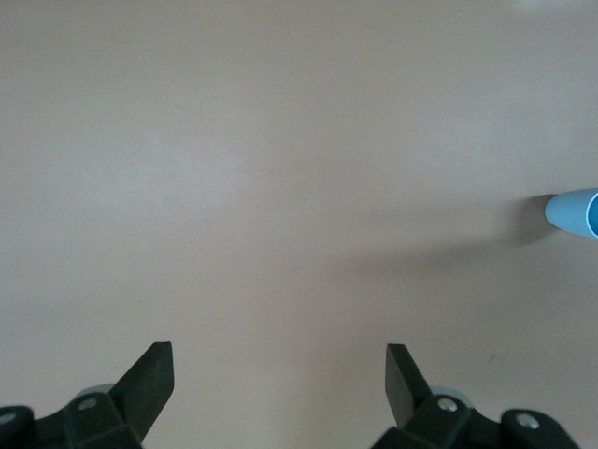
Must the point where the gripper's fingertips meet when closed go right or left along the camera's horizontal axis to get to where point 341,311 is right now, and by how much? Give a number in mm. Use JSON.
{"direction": "right", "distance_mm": 78}

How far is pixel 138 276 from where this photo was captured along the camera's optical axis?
60.4 cm

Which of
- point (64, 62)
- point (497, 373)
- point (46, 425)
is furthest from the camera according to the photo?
point (497, 373)

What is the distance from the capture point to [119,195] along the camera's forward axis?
0.591 metres

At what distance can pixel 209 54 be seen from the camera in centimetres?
57.2

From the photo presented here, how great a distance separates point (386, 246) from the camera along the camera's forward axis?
0.606 m

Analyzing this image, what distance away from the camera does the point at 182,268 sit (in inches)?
23.78

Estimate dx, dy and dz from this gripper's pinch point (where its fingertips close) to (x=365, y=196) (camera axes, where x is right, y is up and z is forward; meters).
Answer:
(0.116, 0.114, 0.433)

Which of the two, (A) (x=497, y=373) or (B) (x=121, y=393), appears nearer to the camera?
(B) (x=121, y=393)

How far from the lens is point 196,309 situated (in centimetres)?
61.1

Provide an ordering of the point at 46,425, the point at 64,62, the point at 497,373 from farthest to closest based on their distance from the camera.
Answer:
the point at 497,373, the point at 64,62, the point at 46,425

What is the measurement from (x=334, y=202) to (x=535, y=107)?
0.364 metres

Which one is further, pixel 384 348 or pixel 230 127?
pixel 384 348

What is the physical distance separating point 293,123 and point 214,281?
29.1 centimetres

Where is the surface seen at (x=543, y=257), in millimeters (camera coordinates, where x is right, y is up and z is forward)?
(412, -50, 612)

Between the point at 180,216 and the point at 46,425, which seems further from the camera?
the point at 180,216

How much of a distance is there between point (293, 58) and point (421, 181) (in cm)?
28.7

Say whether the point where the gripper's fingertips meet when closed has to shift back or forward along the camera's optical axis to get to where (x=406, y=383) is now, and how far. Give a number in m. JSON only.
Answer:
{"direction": "back", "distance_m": 0.045}

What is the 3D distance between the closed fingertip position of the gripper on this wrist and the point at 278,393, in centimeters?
51.5

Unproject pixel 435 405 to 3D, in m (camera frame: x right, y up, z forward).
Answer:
(0.040, -0.053, 0.108)

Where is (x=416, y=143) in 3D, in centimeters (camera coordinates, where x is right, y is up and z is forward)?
(18.7, 13.9, 59.1)

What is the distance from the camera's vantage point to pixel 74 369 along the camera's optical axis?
617 millimetres

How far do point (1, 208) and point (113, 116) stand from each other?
9.47 inches

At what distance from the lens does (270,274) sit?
1.993ft

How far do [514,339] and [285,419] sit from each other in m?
0.423

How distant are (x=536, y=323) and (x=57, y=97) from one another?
0.883 meters

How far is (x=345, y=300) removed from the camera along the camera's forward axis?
2.013 ft
